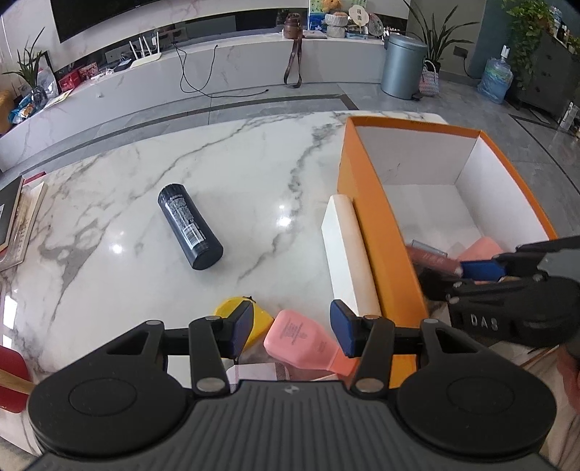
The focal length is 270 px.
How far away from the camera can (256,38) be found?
1270 mm

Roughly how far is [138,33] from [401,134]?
178.9 cm

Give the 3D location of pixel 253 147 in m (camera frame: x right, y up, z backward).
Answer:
(-0.062, 0.156, -0.428)

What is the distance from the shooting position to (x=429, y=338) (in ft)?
0.252

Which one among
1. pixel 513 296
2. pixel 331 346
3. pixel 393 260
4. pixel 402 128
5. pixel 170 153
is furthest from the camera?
pixel 170 153

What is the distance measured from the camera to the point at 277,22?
4.345ft

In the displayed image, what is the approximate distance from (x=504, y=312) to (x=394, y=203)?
0.896 ft

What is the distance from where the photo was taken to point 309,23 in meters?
1.319

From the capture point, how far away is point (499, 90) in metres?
1.533

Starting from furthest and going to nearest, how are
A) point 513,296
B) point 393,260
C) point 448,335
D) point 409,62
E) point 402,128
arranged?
point 409,62 → point 402,128 → point 393,260 → point 513,296 → point 448,335

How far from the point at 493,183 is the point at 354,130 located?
8.40 inches

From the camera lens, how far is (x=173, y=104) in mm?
1368

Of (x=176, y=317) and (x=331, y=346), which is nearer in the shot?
(x=331, y=346)

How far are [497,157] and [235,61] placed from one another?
1.479 meters

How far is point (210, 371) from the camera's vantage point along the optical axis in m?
0.064

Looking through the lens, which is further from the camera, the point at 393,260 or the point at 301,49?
the point at 301,49

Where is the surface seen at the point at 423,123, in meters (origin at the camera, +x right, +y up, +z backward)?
(0.166, 0.147, -0.286)

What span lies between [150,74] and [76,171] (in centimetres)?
118.1

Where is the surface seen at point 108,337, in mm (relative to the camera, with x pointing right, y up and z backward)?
(-210, -111, -246)

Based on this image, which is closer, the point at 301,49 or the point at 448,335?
the point at 448,335

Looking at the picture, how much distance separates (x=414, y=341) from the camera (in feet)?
0.280

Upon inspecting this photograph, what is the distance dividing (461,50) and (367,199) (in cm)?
242.4

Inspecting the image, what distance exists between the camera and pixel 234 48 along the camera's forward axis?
1.204 m
